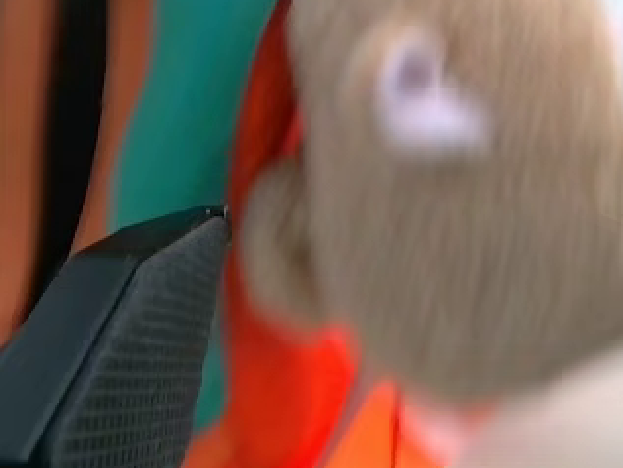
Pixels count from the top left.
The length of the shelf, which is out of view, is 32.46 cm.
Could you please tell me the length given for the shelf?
32.46 cm
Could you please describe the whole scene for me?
A blurry, tan, fuzzy item with a small pale patch fills much of the right side of this close-up view. A dark gripper finger with a ridged surface reaches in from the lower left. Behind them are areas of bright orange-red, teal, black and brownish orange.
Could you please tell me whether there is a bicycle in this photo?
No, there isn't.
Estimate, in the real 3D scene, the distance from the point located at (x=496, y=205) to the surface at (x=622, y=126). (in cm)
~1.8 centimeters.
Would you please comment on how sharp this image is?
The image is quite blurry, especially the fuzzy item and the background.
